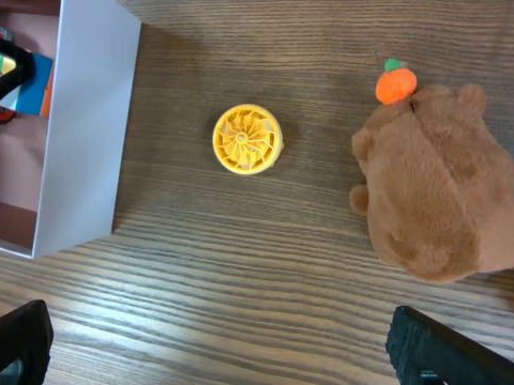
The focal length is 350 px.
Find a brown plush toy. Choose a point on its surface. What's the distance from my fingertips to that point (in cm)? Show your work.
Where the fingertips would meet: pixel (225, 318), depth ~ 9.5 cm
Brown plush toy: pixel (447, 198), depth ~ 16.2 cm
Forward = object depth - fingertip depth = 16.2 - 9.5 = 6.7 cm
Right of the fingertips ~ 10.4 cm
Down from the fingertips ~ -3.1 cm
Total distance = sqrt(forward**2 + right**2 + down**2) = sqrt(6.7**2 + 10.4**2 + (-3.1)**2) = 12.8 cm
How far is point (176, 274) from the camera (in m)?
0.30
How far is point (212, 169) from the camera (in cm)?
28.8
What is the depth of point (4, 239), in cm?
24.6
